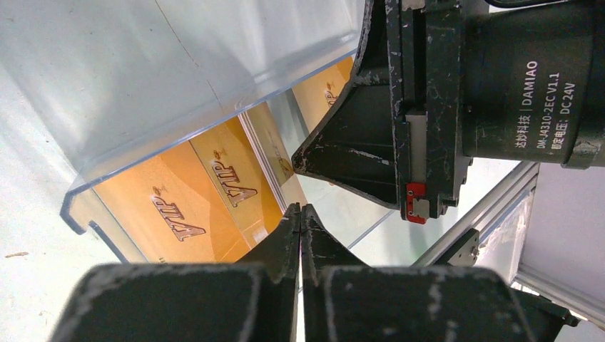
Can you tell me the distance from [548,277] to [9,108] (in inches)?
32.68

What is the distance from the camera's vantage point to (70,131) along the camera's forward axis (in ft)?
0.458

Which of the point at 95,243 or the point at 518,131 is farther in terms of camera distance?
the point at 95,243

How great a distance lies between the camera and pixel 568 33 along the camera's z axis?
0.093 meters

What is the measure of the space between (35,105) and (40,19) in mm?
35

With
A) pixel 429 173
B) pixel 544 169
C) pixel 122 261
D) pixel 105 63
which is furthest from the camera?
pixel 544 169

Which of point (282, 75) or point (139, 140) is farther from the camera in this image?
point (282, 75)

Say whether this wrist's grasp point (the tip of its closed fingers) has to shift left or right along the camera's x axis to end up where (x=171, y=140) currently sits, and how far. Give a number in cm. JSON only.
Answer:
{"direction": "left", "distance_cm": 6.8}

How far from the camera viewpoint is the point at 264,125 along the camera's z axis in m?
0.188

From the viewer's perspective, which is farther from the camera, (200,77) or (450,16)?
(200,77)

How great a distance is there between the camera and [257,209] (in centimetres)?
19.5

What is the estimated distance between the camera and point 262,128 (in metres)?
0.187

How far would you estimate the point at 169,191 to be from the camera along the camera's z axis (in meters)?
0.163

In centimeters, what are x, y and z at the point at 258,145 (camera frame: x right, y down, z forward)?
(-2.8, -1.5, 18.4)

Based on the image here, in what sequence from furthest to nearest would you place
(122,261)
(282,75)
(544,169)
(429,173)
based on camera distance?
(544,169), (282,75), (122,261), (429,173)

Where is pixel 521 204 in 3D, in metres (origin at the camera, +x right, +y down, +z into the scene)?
(0.380, 0.059, 0.532)

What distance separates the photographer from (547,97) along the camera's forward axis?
9.6cm

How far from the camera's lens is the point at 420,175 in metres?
0.124

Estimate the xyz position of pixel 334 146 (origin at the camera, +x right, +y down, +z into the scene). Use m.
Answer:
(0.016, -0.014, 0.170)

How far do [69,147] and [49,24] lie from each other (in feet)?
0.170

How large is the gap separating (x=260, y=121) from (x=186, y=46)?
0.184 feet

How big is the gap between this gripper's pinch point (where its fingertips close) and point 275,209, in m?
0.056

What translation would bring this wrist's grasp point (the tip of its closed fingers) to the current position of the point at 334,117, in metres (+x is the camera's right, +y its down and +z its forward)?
(0.017, -0.047, 0.011)

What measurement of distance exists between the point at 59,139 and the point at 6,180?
0.087 ft

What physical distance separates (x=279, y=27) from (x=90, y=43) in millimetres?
98

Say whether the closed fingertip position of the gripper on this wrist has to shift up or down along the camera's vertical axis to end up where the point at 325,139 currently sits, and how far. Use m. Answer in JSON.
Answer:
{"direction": "up", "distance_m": 0.037}

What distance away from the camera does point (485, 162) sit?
40.9 cm
